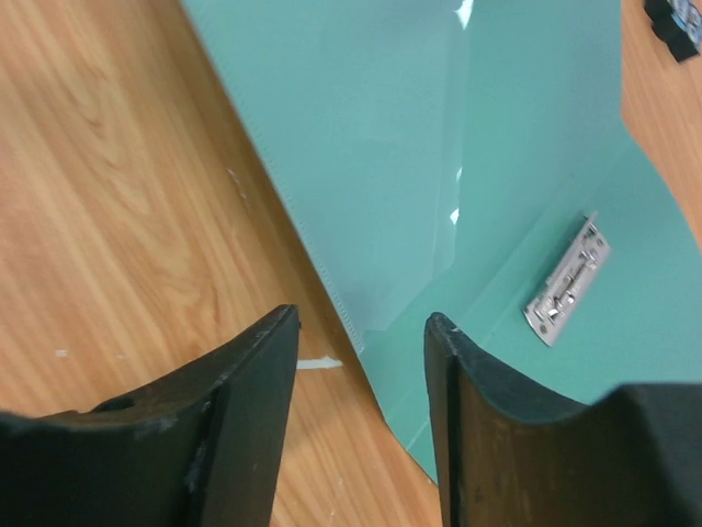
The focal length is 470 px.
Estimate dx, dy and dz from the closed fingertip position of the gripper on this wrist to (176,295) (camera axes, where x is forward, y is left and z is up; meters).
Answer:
(0.025, 0.066, 0.005)

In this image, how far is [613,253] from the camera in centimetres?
32.4

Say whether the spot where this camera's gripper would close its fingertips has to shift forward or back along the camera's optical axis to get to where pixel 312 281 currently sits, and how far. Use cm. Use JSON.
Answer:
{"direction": "forward", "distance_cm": 5.4}

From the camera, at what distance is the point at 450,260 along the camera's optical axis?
24.3 centimetres

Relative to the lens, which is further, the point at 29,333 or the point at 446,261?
the point at 446,261

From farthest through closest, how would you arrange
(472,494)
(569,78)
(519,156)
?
(569,78) > (519,156) > (472,494)

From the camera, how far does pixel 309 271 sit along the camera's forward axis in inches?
7.99

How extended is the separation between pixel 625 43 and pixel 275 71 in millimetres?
330

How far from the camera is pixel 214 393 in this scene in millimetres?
83

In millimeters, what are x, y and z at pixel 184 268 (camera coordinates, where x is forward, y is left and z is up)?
(177, 61, -2)

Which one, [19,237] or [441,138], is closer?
[19,237]

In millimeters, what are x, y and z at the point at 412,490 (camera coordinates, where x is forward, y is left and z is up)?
(214, -29, -104)

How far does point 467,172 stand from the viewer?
0.26 meters

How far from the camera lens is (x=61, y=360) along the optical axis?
0.15 meters

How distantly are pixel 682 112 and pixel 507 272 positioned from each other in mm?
307

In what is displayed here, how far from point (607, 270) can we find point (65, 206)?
0.32 m

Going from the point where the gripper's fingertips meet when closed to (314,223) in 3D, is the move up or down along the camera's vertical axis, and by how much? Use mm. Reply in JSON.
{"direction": "up", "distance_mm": 34}

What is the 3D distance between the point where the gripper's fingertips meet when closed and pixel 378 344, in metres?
0.07

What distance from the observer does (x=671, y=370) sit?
1.123 ft

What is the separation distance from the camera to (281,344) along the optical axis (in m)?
0.13

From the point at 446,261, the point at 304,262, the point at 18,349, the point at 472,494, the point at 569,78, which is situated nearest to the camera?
the point at 472,494

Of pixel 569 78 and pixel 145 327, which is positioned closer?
pixel 145 327

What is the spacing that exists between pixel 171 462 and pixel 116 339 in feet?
0.37

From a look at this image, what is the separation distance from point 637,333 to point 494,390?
0.30m

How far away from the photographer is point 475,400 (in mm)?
76

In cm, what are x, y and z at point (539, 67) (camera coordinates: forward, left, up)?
(30.3, -12.5, 13.0)

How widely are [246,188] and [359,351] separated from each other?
84mm
